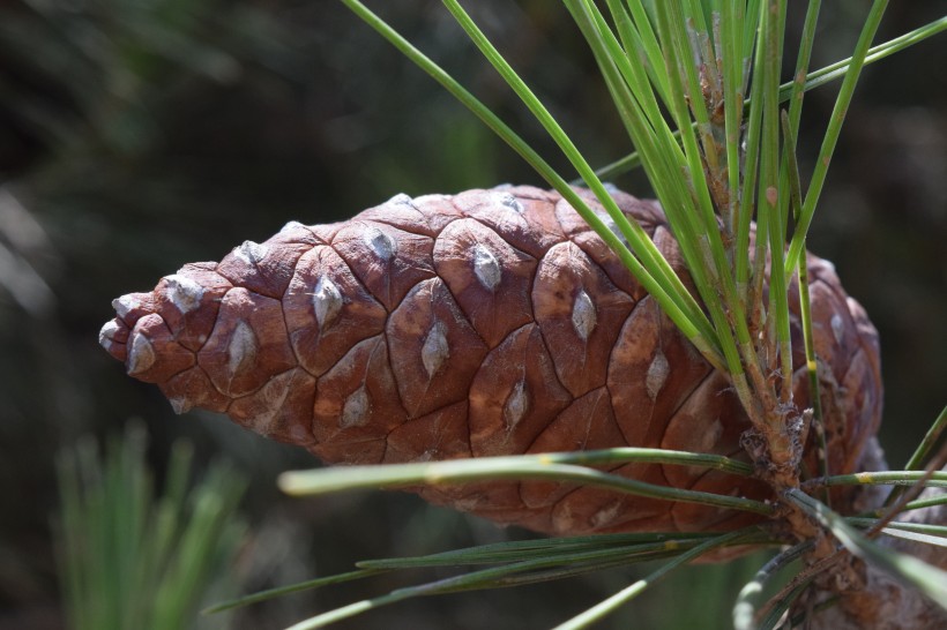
Operator: Please report the distance between the lens and the brown pine cone seen at <476, 354>. Roughly is fine. Say it as you would aloud.
Robot: eighteen centimetres
Operator: Estimate how far from the lens pixel <567, 263> is. Roughly is fine. Say it as you would aloud.
Robot: eighteen centimetres
Operator: How much distance separates the camera from pixel <726, 245>? Roughly is fine. Say it as you would aloud.
Robot: seventeen centimetres
Operator: Estimate the camera's range to pixel <743, 10>. Roughly is fine. Say it as you would aloud.
Robot: seventeen centimetres
